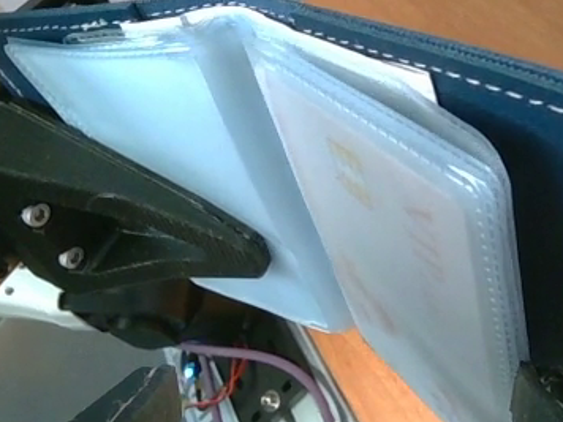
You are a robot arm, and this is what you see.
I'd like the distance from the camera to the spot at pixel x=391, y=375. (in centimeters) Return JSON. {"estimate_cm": 42.3}
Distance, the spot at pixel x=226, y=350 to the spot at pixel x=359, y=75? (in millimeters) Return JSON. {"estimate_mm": 417}
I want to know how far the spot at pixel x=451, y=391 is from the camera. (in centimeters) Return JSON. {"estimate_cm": 12.2}
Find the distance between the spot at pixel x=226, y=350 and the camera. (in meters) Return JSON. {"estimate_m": 0.486}
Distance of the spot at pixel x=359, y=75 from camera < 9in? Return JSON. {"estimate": true}
